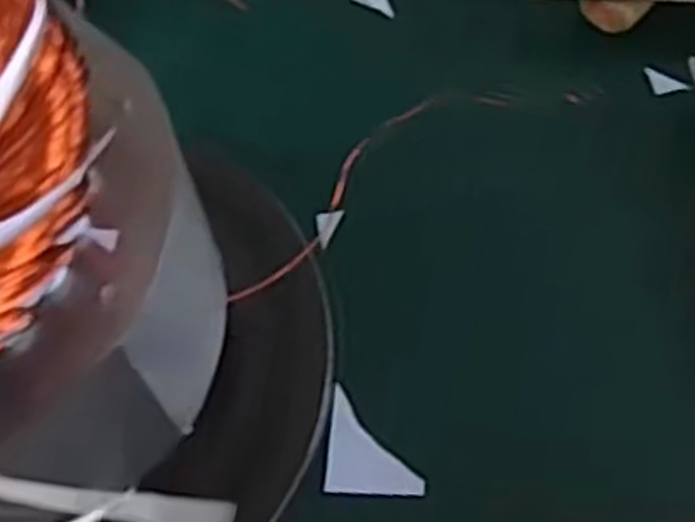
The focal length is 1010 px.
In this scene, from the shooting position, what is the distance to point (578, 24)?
417 mm

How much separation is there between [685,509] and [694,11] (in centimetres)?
21.1

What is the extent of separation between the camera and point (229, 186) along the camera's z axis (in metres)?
0.392

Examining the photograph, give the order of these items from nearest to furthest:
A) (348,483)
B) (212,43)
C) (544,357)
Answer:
(348,483), (544,357), (212,43)

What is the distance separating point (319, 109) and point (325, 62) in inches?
0.92

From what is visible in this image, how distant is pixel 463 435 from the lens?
0.392 meters

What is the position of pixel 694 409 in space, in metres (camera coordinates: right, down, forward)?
(0.126, 0.054, 0.355)

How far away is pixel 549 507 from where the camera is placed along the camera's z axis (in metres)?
0.369

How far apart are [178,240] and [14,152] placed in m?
0.093

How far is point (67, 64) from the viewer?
230mm

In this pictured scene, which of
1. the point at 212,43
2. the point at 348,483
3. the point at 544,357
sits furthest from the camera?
the point at 212,43

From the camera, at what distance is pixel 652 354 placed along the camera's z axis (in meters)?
0.369

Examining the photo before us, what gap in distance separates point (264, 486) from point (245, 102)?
16.3 centimetres

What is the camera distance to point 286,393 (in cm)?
34.2

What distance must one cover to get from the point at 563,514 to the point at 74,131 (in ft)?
0.751

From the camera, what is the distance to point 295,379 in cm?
34.4

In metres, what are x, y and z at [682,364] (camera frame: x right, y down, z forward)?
(0.124, 0.038, 0.361)

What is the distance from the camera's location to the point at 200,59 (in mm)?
425

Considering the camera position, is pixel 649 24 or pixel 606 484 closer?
pixel 606 484

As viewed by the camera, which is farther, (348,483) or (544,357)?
(544,357)

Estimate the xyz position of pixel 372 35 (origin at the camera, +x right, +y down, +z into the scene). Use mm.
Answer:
(11, -95, 425)

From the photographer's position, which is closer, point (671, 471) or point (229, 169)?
point (671, 471)

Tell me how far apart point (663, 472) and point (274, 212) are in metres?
0.172
